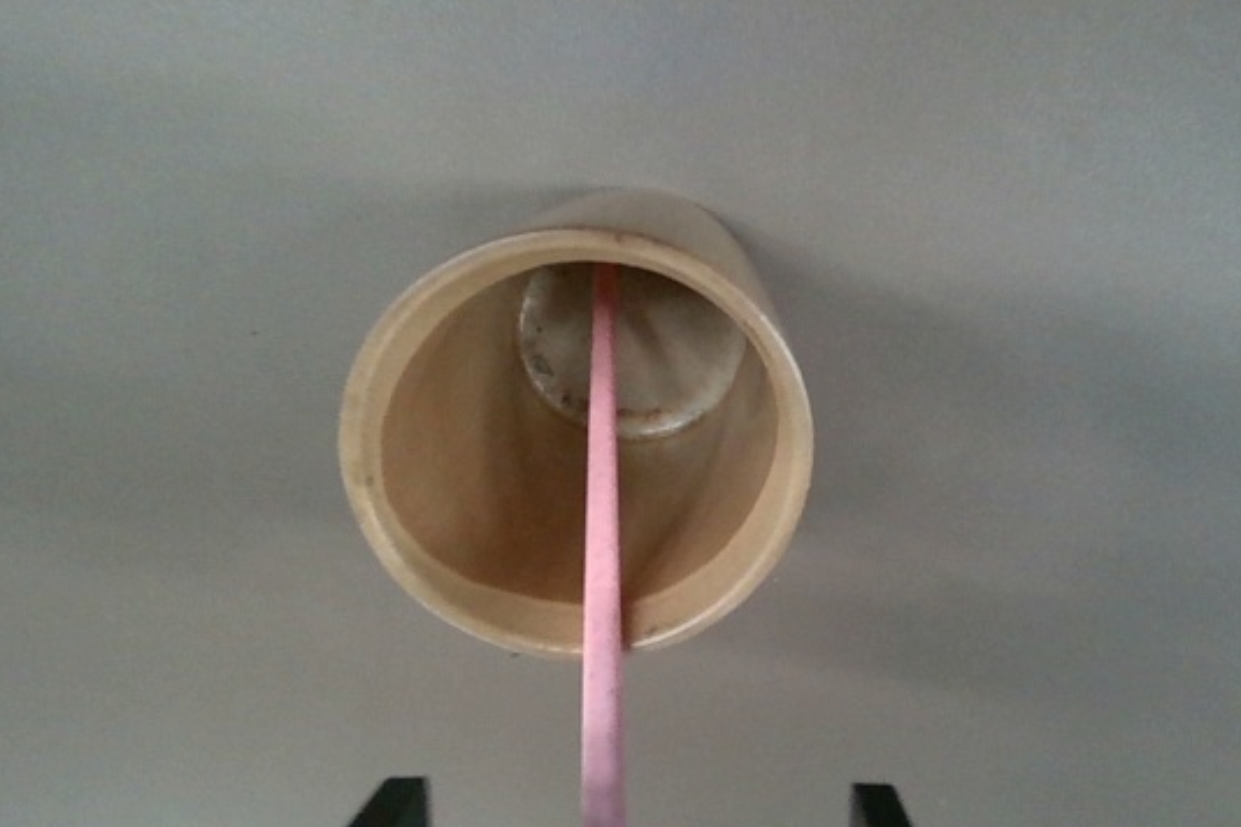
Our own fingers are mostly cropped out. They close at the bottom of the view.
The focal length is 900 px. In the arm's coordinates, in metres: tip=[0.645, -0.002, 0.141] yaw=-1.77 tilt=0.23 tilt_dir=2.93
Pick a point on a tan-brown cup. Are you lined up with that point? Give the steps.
Tan-brown cup: pixel (463, 472)
Spot straight below the gripper: (646, 816)
Error right in the image ≈ -0.041 m
Error up in the image ≈ 0.049 m
Image right, in the arm's axes = (cos(yaw), sin(yaw)) = (cos(-1.77), sin(-1.77)) = (-0.198, -0.980)
Image up, in the arm's axes = (-sin(yaw), cos(yaw)) = (0.980, -0.198)
Move = error right * image right + error up * image up = -0.041 * (-0.198, -0.980) + 0.049 * (0.980, -0.198) = (0.056, 0.030) m
Goal = tip + move = (0.645, -0.002) + (0.056, 0.030) = (0.701, 0.028) m
Distance to move = sqrt(0.056^2 + 0.030^2) = 0.064 m
Lined up (within 0.02 m)? 0.064 >= 0.02, so no
